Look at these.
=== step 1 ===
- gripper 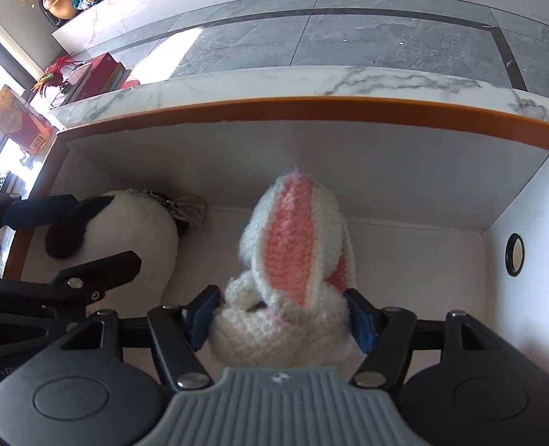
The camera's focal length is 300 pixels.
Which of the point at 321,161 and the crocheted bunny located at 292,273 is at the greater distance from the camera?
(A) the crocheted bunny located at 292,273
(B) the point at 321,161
B

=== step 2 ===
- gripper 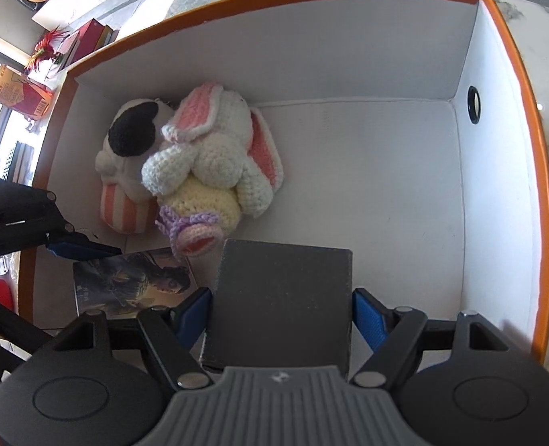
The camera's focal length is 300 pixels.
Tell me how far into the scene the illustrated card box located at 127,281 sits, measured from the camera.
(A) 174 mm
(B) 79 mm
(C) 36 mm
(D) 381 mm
A

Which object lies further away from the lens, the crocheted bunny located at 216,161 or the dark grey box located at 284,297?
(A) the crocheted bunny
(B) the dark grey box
A

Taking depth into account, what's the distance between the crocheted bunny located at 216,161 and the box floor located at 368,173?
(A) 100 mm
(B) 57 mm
A

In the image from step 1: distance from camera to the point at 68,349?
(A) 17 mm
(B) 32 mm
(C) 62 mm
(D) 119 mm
C

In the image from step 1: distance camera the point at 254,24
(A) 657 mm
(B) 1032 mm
B

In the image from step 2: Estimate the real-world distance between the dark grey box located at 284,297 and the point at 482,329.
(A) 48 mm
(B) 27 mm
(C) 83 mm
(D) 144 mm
C

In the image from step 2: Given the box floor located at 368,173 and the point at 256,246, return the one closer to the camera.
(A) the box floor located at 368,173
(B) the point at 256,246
B

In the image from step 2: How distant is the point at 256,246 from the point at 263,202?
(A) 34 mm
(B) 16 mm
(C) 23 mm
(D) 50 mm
D

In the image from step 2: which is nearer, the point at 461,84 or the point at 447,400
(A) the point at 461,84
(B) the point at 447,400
B

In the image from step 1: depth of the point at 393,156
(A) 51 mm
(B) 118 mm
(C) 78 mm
B

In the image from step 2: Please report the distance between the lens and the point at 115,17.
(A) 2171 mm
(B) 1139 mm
B

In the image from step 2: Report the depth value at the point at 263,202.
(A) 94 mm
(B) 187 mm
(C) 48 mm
B

